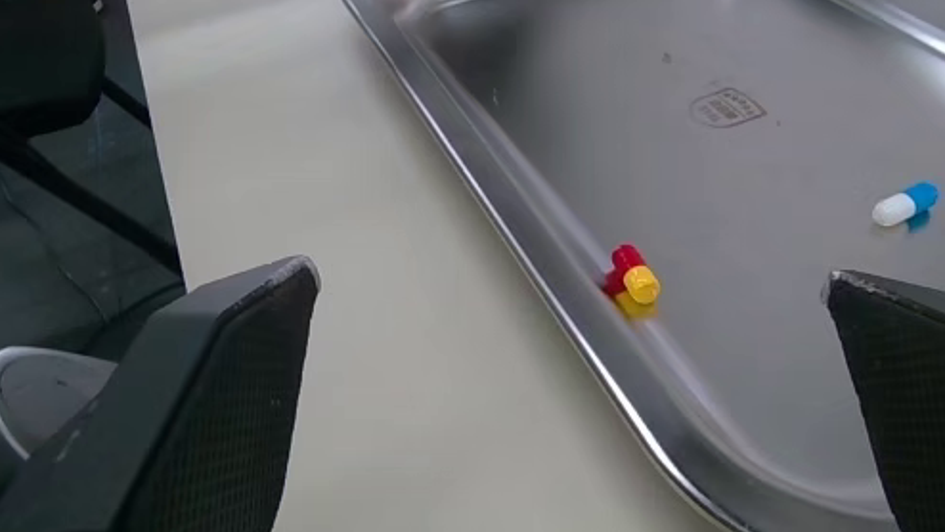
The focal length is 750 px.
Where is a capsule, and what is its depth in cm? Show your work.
Position in the image: (896, 209)
Opposite edges: (875, 219), (936, 190)
Span in pixels = √((936 − 875)² + (219 − 190)²) = 68 px
Actual span ≈ 1.9 cm
Depth = focal length × actual span / span in pixels = 750 × 1.9 / 68 = 21.0 cm
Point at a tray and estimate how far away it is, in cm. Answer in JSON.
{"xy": [693, 69], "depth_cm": 27.2}
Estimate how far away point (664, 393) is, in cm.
14.5
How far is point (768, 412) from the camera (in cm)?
16.5
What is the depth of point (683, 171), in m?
0.230
